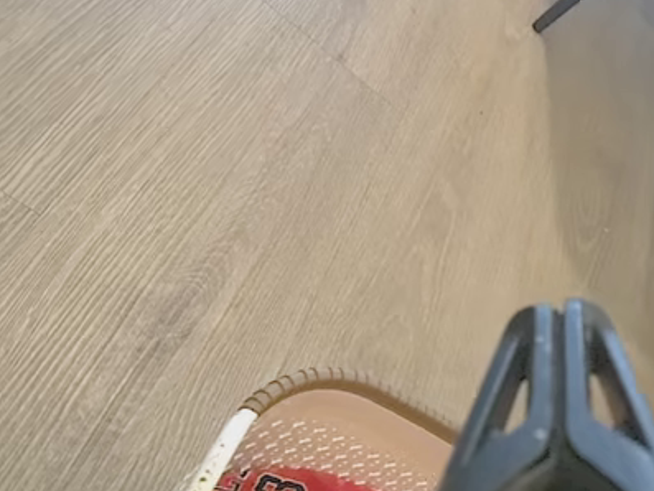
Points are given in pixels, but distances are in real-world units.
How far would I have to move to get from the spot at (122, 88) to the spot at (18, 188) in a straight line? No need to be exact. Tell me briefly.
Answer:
12 centimetres
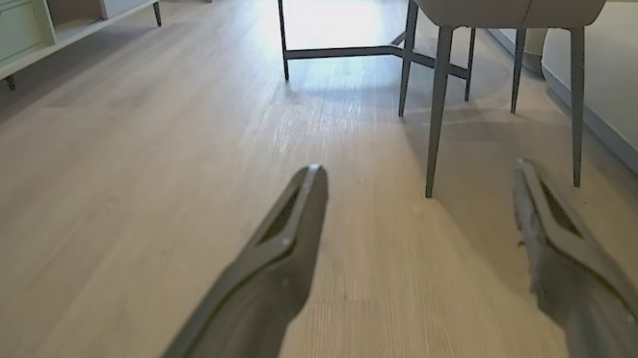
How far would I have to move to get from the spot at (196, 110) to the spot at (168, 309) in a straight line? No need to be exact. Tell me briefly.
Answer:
90 centimetres
